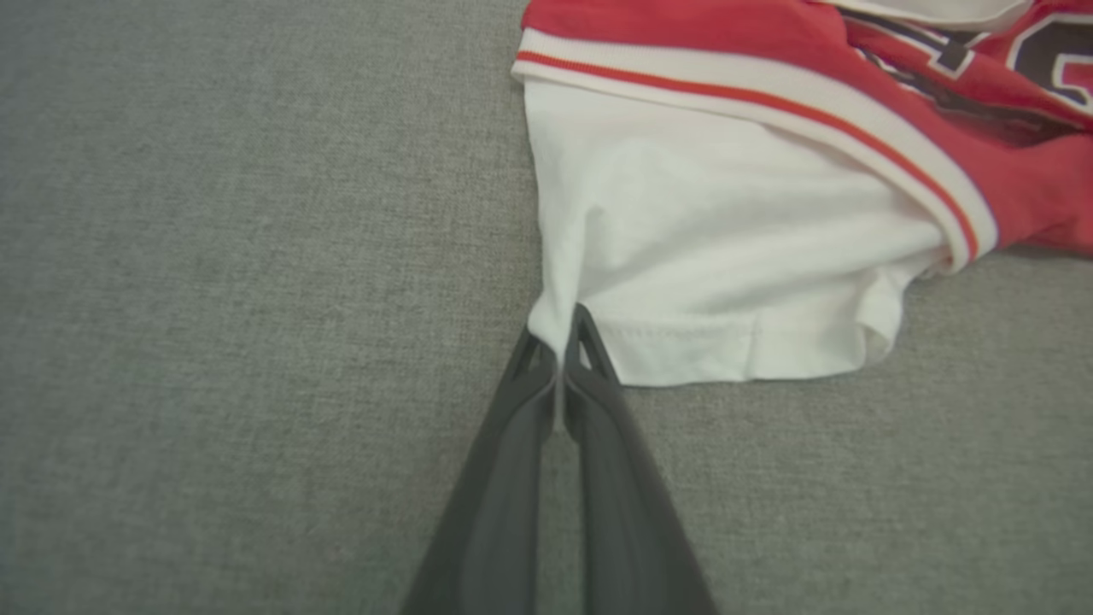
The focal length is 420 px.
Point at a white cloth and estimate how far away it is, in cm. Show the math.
Position in the image: (738, 248)
Endpoints: (540, 223), (902, 294)
Size in the image = √((902 - 540)² + (294 - 223)²) = 369 px
Physical size ≈ 9.5 cm
Distance = focal length × physical size / size in the image = 420 × 9.5 / 369 = 10.8 cm
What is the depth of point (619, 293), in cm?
10.2
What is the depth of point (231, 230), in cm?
11.3
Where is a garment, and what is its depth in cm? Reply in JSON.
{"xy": [798, 150], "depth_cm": 11.2}
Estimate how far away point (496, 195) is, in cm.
12.3
